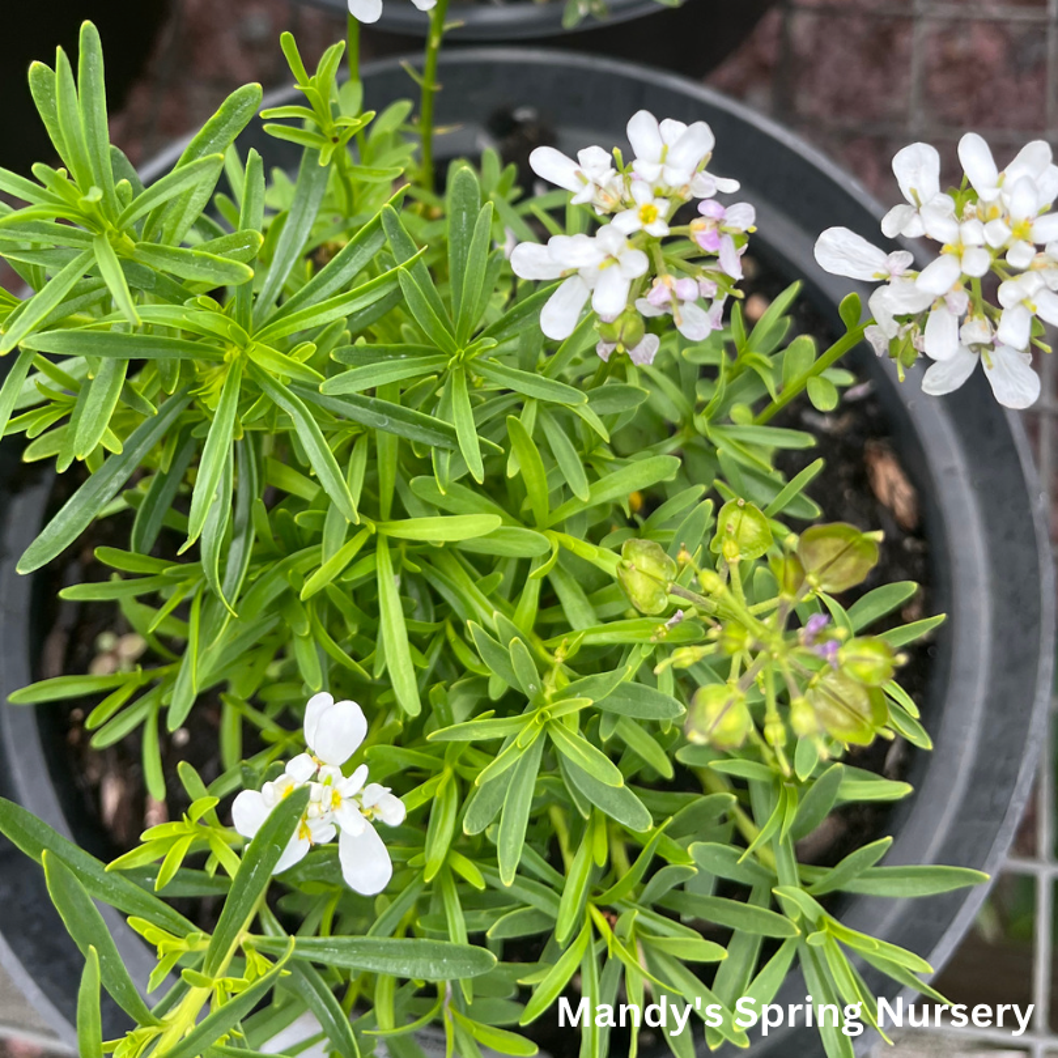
Operator: So how far away from us is the white flower cluster at (638, 238) in this picture? Answer in mm. No need to be exact. Say it as you would aloud.
Robot: two hundred one millimetres
Operator: Do you know how wide the white flower cluster at (638, 238) is? Answer in mm. No need to be exact. Say it as you would aloud.
Robot: thirty-three millimetres
Operator: Would the white flower at (331, 799) go between two walls 10 millimetres apart? (Y/N)
Robot: N
